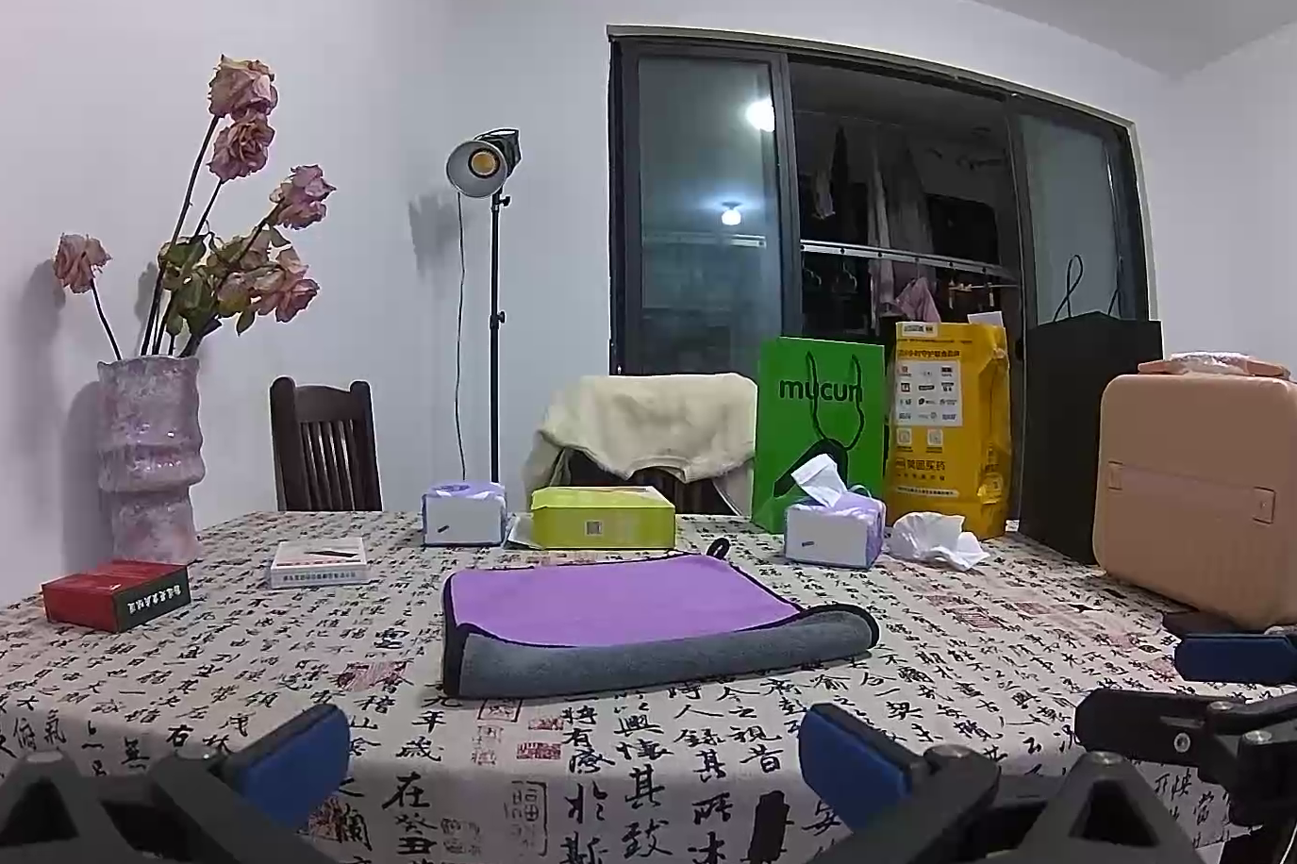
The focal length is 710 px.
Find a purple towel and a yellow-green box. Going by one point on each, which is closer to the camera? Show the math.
Purple towel: pixel (619, 606), depth ≈ 57.8 cm
Yellow-green box: pixel (605, 514), depth ≈ 82.2 cm
Comparison: 57.8 < 82.2
Answer: purple towel
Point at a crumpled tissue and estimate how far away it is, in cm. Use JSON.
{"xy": [939, 538], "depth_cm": 74.0}
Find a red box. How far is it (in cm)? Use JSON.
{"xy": [116, 594], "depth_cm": 48.2}
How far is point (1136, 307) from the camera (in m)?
2.17
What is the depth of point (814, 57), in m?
2.13
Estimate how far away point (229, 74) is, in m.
0.53
